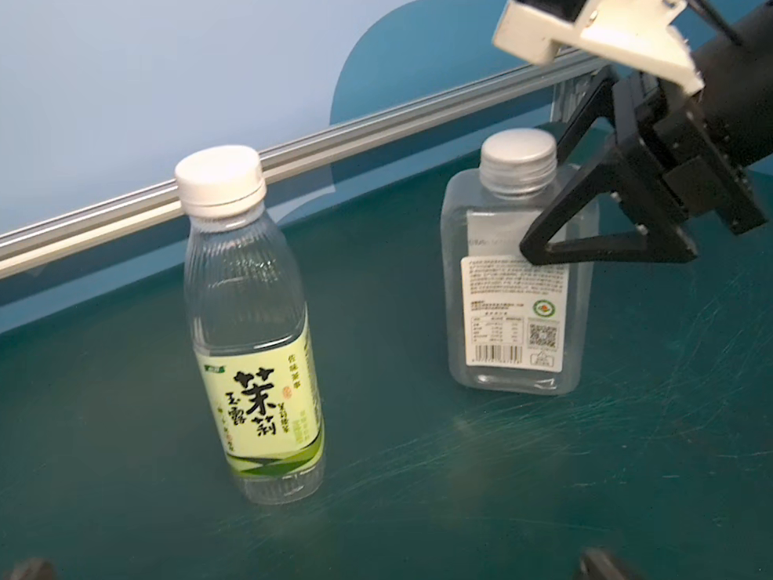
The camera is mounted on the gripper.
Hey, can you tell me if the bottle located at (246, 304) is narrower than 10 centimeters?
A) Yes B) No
A

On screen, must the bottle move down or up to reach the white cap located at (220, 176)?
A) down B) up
B

